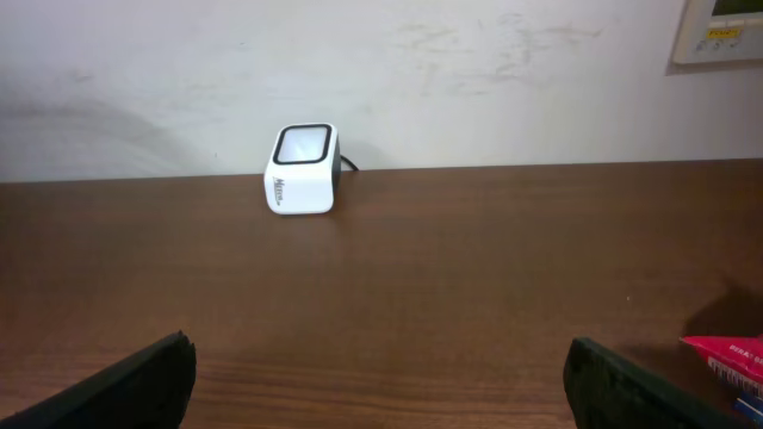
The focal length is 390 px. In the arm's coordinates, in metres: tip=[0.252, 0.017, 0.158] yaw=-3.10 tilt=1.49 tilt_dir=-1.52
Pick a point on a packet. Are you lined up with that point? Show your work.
Packet: at (727, 353)
Where the gripper would land if it went straight down: below the picture
Gap right in the picture ≈ 0.196 m
Gap up in the picture ≈ 0.093 m
Picture right, in the arm's axes = (cos(yaw), sin(yaw)) = (cos(-3.10), sin(-3.10)) = (-0.999, -0.042)
Picture up, in the arm's axes = (-sin(yaw), cos(yaw)) = (0.042, -0.999)
Move = gap right · picture right + gap up · picture up = 0.196 · (-0.999, -0.042) + 0.093 · (0.042, -0.999) = (-0.192, -0.101) m
Target = tip + move = (0.252, 0.017) + (-0.192, -0.101) = (0.060, -0.084) m
Distance to move = √((-0.192)² + (-0.101)²) = 0.217 m
Lined up (within 0.02 m)? 0.217 ≥ 0.02, so no
